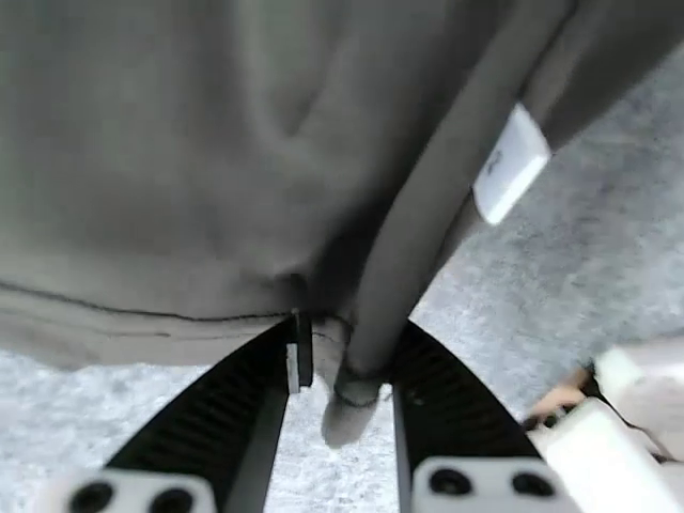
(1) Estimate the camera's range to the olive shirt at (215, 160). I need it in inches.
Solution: The range from the camera to the olive shirt at (215, 160) is 4.7 in.
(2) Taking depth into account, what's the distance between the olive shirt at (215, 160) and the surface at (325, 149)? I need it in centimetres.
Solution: As the crow flies, the olive shirt at (215, 160) to the surface at (325, 149) is 2.7 cm.
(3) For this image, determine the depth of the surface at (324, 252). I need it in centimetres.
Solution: Relative to the camera, the surface at (324, 252) sits at a depth of 13.3 cm.
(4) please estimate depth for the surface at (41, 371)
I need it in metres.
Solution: The distance between the lens and the surface at (41, 371) is 0.145 m.
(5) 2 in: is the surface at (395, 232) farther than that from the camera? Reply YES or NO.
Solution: YES.
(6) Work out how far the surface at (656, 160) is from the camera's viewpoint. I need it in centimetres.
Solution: The camera is separated from the surface at (656, 160) by 14.5 cm.
